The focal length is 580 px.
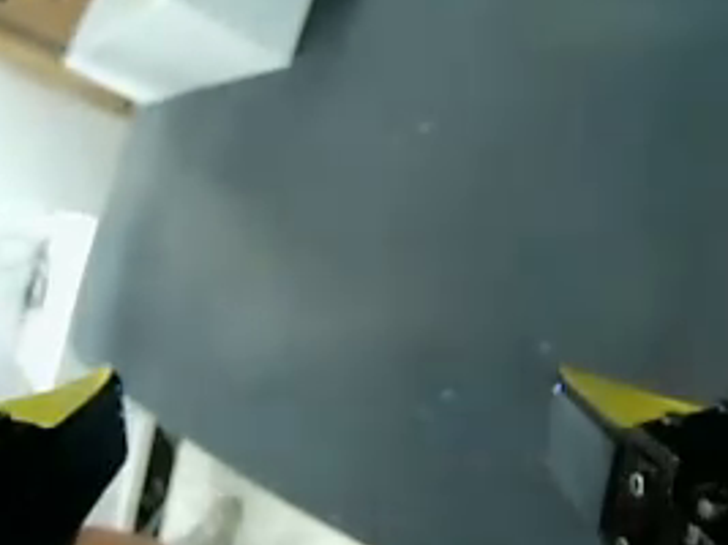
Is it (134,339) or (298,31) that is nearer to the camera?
(298,31)

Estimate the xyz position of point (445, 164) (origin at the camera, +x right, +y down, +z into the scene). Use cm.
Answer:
(5.3, -6.9, 37.0)

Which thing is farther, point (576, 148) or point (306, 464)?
point (306, 464)

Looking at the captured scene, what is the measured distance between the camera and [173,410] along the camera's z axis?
532 mm

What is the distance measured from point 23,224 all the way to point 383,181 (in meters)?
1.380

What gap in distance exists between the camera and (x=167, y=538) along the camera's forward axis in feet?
5.676

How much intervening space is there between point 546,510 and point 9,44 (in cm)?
153.4

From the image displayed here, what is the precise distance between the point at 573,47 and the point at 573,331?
17.0cm

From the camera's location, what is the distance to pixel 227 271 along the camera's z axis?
520 mm

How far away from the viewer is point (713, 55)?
252mm

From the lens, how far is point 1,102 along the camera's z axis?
1.310 metres

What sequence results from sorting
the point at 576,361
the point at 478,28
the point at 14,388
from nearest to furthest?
the point at 576,361, the point at 478,28, the point at 14,388

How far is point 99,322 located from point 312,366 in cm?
43.1

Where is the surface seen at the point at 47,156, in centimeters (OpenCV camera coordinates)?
(-88.6, -29.9, 142.8)

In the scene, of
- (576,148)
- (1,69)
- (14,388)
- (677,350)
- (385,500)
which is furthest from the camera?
(14,388)

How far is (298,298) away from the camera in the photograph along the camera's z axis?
0.440 m

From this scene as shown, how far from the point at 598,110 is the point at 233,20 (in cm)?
34.6

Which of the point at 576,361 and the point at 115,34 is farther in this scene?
the point at 115,34

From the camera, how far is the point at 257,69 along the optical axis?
566 mm

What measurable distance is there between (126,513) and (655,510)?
2.049 metres

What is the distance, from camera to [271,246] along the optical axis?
1.575ft

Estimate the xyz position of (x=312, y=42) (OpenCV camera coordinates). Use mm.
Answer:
(-49, -218, 520)

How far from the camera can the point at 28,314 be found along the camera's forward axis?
55.55 inches
